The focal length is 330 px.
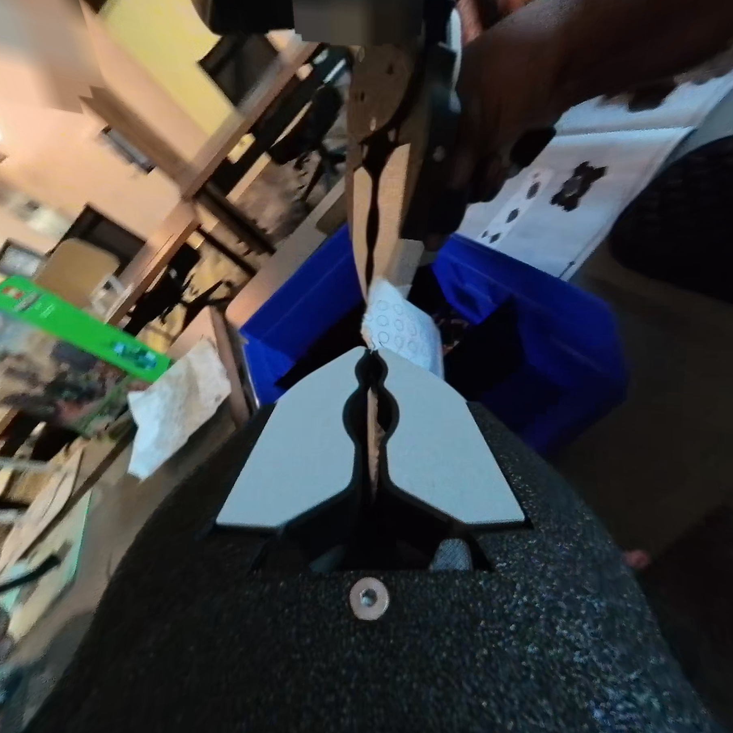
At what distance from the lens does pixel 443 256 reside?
0.29 m

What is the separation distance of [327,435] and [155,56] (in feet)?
23.11

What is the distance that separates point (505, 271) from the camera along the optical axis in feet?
0.72

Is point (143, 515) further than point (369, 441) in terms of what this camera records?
Yes

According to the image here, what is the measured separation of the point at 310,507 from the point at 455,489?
0.102 feet

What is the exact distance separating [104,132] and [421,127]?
2.98 metres

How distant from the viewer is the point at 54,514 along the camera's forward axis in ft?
2.17

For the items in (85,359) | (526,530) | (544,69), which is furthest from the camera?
(85,359)

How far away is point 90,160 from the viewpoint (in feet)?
16.46

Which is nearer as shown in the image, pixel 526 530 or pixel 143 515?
pixel 526 530

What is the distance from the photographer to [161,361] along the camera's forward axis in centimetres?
66.5

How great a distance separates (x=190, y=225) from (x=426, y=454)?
182.2 centimetres

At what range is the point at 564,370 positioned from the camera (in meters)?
0.23

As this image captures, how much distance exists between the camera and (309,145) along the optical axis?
202.1 cm

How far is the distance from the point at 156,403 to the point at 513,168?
61.4cm

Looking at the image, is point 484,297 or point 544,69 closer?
point 544,69

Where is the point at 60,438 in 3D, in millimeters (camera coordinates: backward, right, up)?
(-2128, -1978, -470)

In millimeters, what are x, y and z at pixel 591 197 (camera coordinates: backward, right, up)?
(-316, 218, 163)

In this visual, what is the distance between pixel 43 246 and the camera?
4018 mm

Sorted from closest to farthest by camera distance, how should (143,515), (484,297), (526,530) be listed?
(526,530) < (484,297) < (143,515)

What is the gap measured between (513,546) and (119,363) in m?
0.70

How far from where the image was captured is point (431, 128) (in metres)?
0.14

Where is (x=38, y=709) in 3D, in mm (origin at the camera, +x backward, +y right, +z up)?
(-386, -392, -412)
